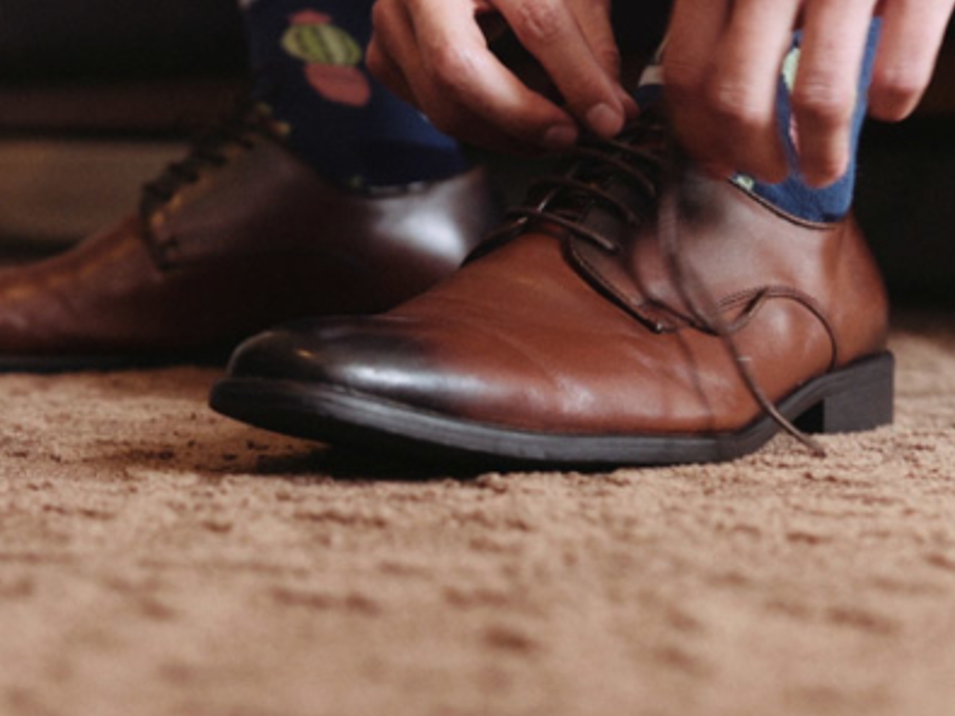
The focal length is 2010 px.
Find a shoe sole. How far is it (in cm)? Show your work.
Position in the image: (506, 446)
Edges: (221, 412), (888, 422)
Apparent size = sqrt((888 - 221)^2 + (422 - 412)^2) = 667 px
Real size: about 25.2 cm
Distance from the camera = focal length * real size / apparent size = 2010 * 25.2 / 667 = 75.9 cm
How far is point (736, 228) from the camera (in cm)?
83.9
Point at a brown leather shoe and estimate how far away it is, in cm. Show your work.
Position in the image: (600, 332)
Edges: (213, 395), (881, 293)
Apparent size = sqrt((881 - 213)^2 + (395 - 293)^2) = 676 px
Real size: about 27.4 cm
Distance from the camera = focal length * real size / apparent size = 2010 * 27.4 / 676 = 81.5 cm
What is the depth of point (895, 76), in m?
0.729
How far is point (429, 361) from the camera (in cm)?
75.8
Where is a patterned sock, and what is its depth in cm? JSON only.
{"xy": [330, 61], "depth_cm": 108.9}
